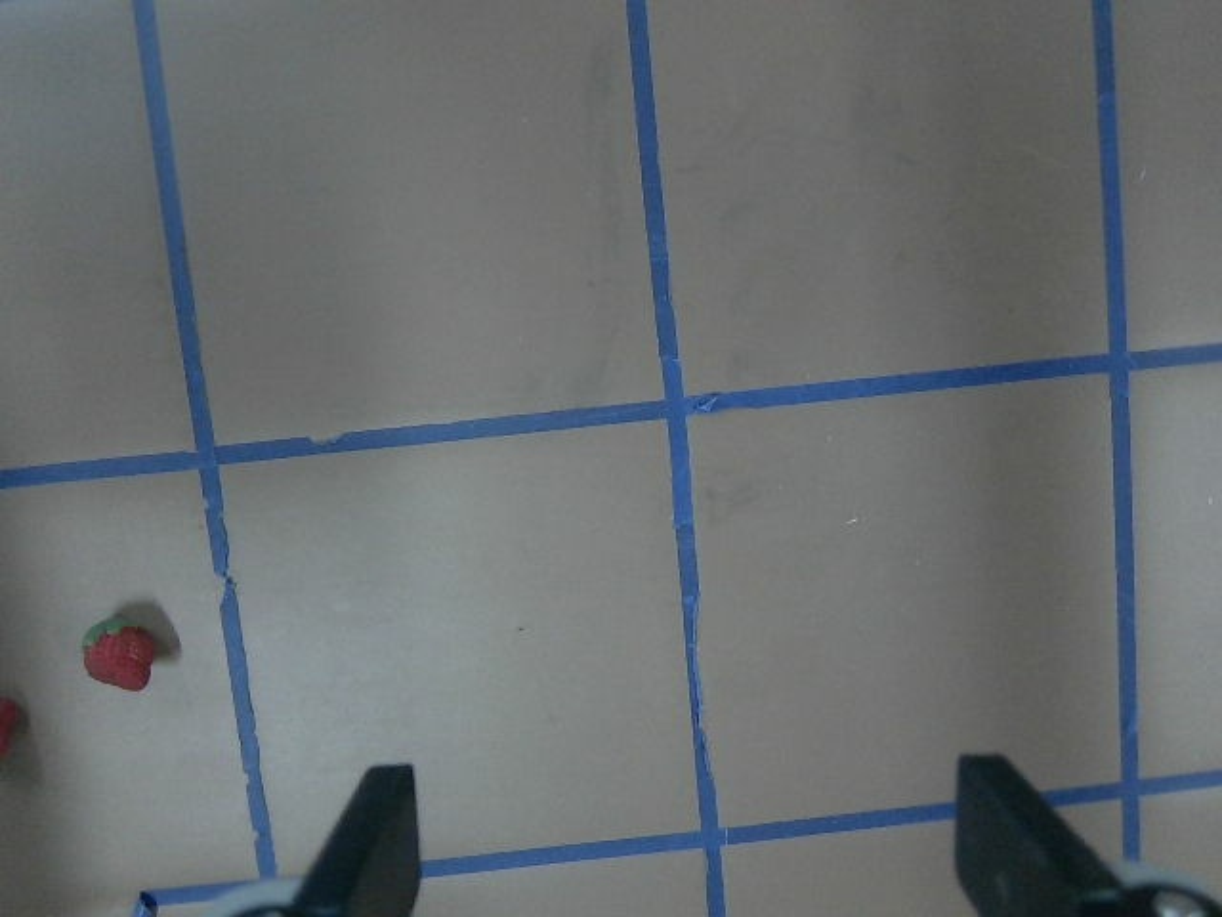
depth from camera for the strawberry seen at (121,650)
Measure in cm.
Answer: 43.7
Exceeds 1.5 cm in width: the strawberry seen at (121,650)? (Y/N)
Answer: Y
